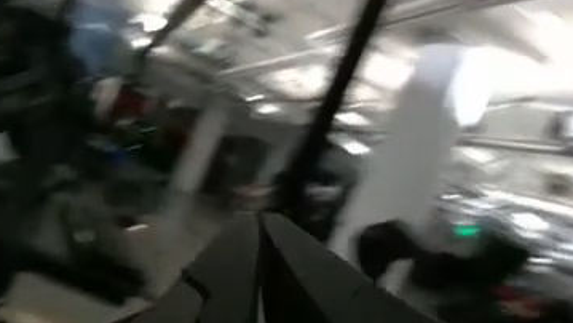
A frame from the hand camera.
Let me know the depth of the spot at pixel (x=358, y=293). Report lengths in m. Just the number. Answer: 0.07
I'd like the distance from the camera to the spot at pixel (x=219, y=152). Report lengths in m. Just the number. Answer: 4.32
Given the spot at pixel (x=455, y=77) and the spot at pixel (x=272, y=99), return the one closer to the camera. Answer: spot at pixel (x=455, y=77)
